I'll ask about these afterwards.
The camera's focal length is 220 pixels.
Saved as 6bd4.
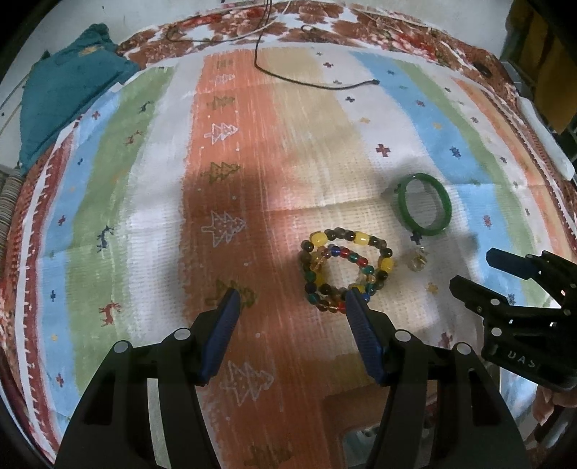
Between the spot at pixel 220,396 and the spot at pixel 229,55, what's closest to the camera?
the spot at pixel 220,396

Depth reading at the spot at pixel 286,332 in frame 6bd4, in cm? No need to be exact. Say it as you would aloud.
seventeen centimetres

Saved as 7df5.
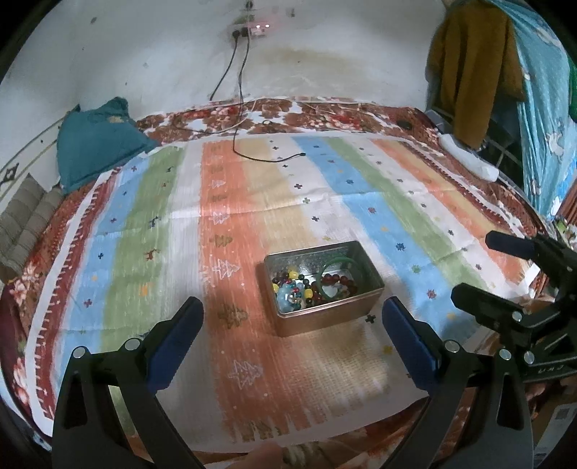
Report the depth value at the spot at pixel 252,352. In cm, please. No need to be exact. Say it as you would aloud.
twenty-five centimetres

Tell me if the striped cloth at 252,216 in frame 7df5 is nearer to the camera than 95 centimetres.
yes

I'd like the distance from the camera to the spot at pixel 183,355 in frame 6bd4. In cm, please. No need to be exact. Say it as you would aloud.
seven centimetres

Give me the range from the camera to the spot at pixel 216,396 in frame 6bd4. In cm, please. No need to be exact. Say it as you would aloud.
fourteen centimetres

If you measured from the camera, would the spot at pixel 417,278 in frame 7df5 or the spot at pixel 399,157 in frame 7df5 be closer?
the spot at pixel 417,278 in frame 7df5

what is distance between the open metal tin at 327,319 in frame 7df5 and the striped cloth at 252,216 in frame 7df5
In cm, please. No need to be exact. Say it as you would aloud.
twenty-six centimetres

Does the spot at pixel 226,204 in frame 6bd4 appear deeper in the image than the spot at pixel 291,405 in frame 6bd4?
yes

